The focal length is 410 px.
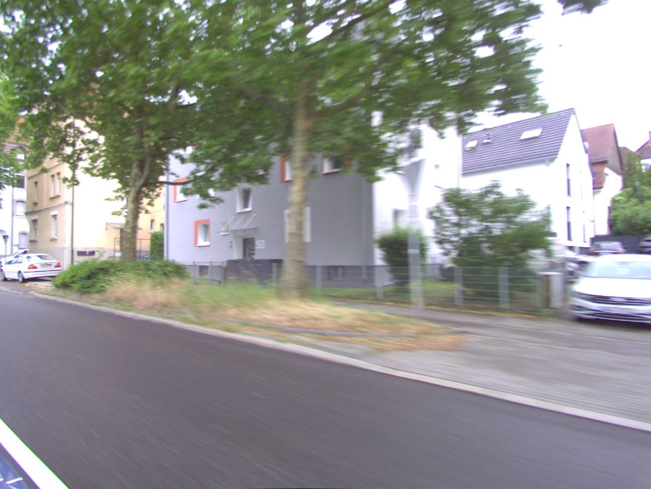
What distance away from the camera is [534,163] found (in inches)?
1019

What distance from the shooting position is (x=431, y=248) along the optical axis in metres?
14.3

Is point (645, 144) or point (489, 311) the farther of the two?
point (645, 144)

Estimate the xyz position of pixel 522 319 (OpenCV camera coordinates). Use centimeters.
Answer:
(465, 173, 988)

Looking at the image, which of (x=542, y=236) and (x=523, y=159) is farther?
(x=523, y=159)

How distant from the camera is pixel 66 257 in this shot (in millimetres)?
29482

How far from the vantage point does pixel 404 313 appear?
35.5 ft

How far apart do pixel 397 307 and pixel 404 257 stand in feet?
7.34

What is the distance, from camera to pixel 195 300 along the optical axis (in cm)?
824

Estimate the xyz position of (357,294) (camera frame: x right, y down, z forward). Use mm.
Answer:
(1065, 1670, 13983)

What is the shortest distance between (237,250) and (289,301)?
14.4m

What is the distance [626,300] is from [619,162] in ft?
126

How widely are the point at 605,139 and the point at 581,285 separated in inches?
1314

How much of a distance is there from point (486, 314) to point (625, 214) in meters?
26.7

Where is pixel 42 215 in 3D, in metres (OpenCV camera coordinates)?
(-23.63, -2.34, 32.68)

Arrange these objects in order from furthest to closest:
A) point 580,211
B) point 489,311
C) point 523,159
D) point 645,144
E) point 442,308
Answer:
point 645,144 → point 580,211 → point 523,159 → point 442,308 → point 489,311

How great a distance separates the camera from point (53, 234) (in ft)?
104

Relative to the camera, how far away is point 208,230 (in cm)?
2292

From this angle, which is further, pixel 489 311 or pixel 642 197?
pixel 642 197

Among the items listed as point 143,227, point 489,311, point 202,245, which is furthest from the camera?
point 143,227

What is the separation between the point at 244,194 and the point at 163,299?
13.6 m

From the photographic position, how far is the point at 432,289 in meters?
14.7

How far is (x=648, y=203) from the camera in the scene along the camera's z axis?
30.8 metres
